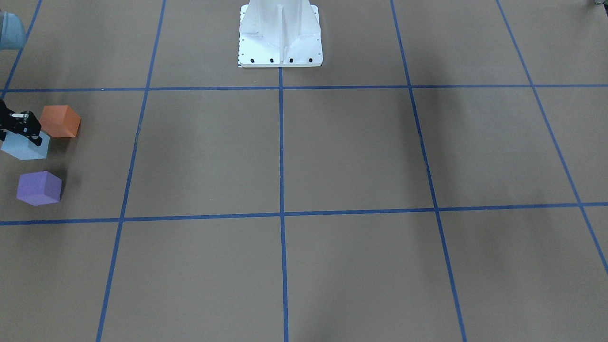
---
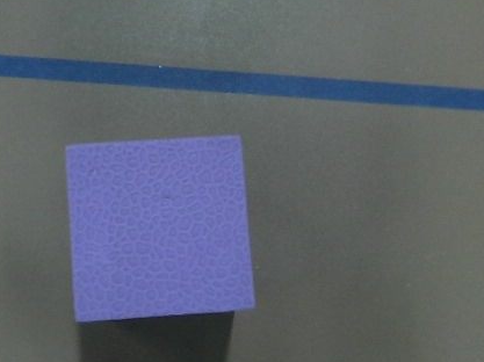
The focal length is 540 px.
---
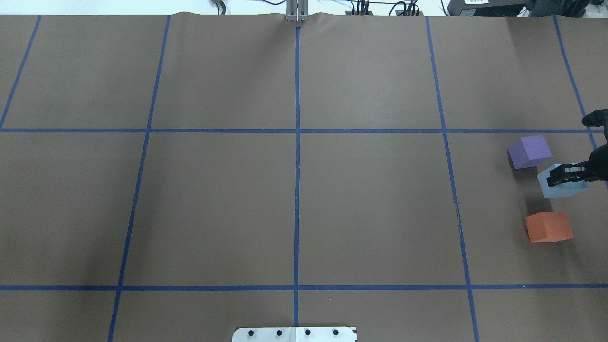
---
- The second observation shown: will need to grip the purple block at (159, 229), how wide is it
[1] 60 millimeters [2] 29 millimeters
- 1
